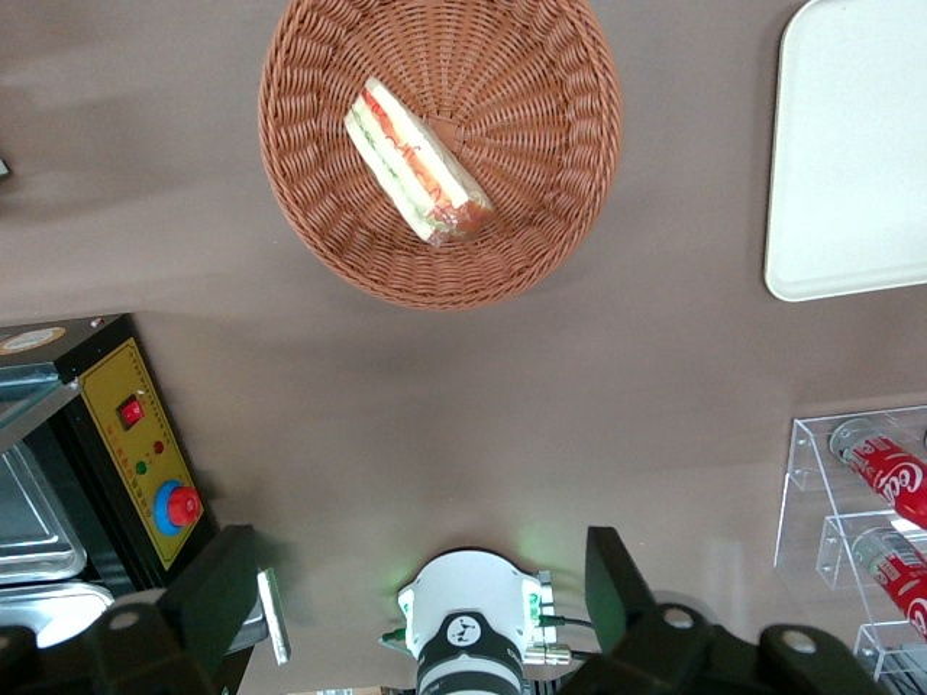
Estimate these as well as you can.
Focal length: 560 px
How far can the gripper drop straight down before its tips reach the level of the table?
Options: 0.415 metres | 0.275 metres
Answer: 0.415 metres
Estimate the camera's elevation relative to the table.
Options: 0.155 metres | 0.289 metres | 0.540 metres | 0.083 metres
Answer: 0.540 metres
